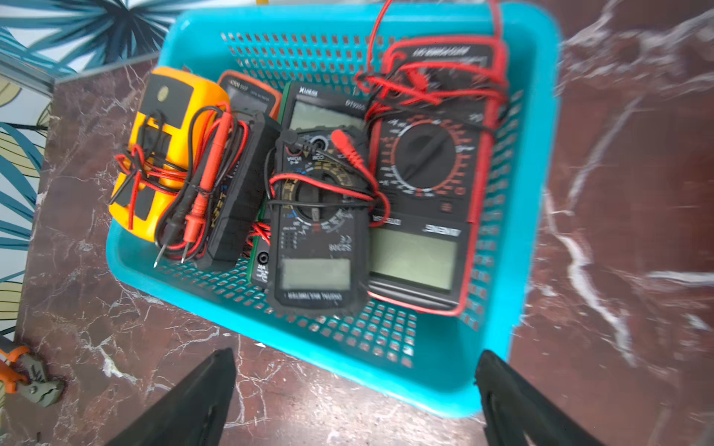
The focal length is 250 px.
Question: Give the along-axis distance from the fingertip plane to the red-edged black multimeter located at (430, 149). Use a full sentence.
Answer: Moving straight along its axis, the tool tip reaches the level of the red-edged black multimeter located at (430, 149) after 4.6 inches.

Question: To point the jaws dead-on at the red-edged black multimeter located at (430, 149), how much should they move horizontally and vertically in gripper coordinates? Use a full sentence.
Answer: Aligning the claw with the red-edged black multimeter located at (430, 149) in the end effector's frame takes 2.1 inches to the right and 2.0 inches up.

